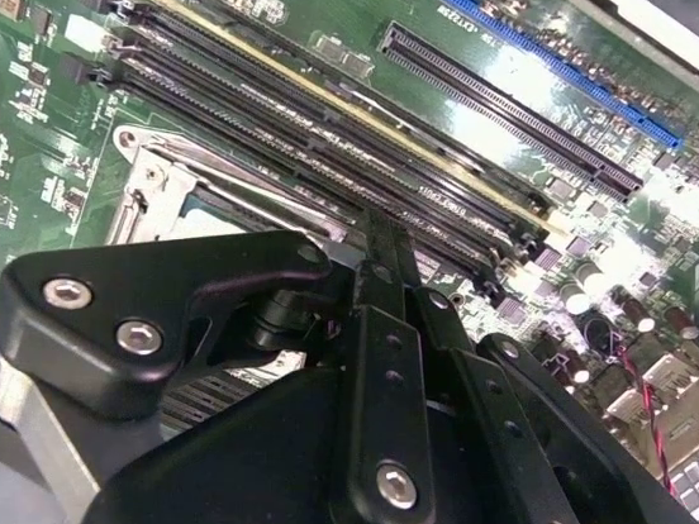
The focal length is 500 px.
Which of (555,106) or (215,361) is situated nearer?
(215,361)

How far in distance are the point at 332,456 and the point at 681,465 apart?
0.516 feet

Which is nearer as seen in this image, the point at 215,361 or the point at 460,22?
the point at 215,361

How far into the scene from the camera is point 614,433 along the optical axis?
0.18 m

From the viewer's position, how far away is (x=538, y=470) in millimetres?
77

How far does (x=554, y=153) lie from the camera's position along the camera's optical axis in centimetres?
15.2

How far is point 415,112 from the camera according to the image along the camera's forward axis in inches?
6.20

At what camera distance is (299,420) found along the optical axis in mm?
74

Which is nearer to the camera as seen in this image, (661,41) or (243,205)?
(661,41)

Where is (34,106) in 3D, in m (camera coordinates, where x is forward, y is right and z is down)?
(0.163, -0.104, -0.051)

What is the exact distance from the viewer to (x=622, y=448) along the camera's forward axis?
98 millimetres

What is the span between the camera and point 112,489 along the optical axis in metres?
0.05

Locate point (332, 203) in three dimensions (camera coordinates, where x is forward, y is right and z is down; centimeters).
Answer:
(17.1, -0.6, -2.0)

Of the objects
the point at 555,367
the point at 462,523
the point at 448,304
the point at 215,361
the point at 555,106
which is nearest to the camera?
the point at 462,523

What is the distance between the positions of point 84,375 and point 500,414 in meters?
0.07

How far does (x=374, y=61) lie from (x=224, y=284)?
0.310 ft

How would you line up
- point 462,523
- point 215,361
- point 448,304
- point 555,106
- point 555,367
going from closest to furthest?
point 462,523 → point 215,361 → point 448,304 → point 555,106 → point 555,367

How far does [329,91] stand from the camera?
0.15 metres

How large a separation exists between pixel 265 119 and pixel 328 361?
0.299 ft

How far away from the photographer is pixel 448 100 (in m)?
0.15

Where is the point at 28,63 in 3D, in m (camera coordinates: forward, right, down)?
(0.157, -0.102, -0.063)

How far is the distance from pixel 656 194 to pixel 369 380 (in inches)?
5.42

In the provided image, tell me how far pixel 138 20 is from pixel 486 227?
12.5 cm
